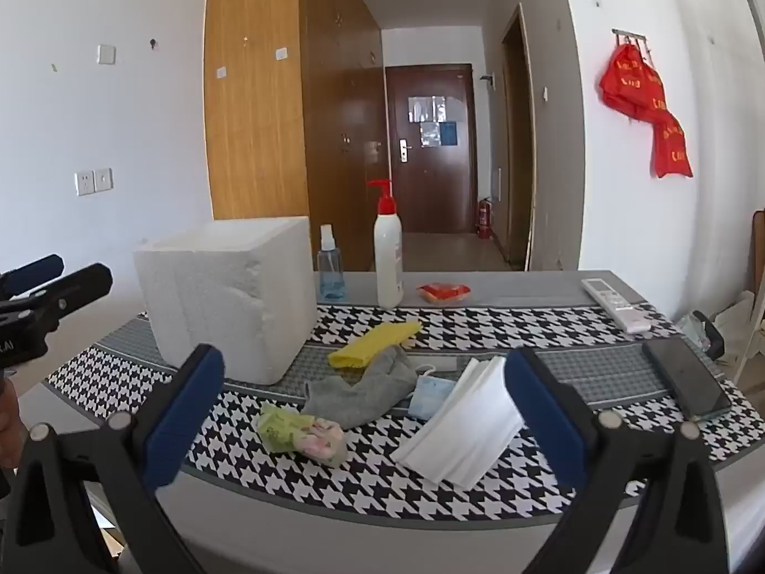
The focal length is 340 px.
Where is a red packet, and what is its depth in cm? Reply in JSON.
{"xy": [443, 292], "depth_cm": 51.9}
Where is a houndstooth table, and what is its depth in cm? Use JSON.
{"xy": [556, 328], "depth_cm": 41.1}
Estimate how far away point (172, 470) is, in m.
0.063
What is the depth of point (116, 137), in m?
1.033
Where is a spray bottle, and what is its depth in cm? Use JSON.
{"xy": [330, 269], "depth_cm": 56.2}
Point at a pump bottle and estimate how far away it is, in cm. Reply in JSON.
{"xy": [388, 250], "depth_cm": 49.9}
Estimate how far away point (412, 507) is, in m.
0.193
